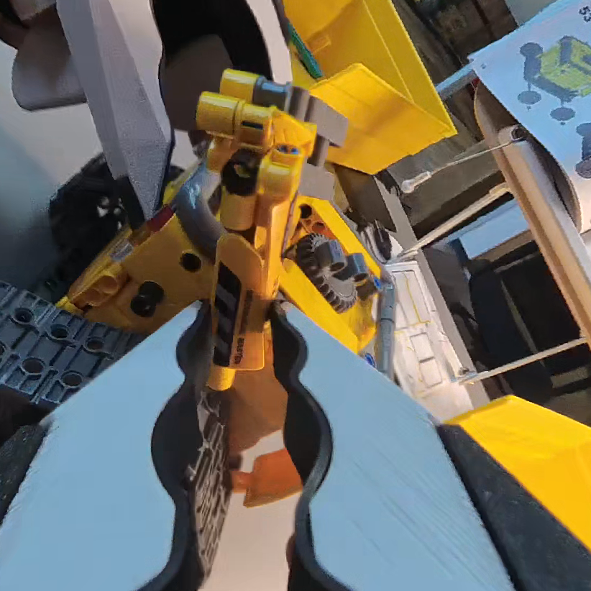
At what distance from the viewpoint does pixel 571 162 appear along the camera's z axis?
458 millimetres

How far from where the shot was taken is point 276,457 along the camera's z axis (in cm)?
17.2

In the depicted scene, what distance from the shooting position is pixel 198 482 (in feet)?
0.514

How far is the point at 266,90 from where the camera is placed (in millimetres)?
136

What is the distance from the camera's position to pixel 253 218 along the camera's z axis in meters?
0.136

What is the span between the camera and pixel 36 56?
0.186 m
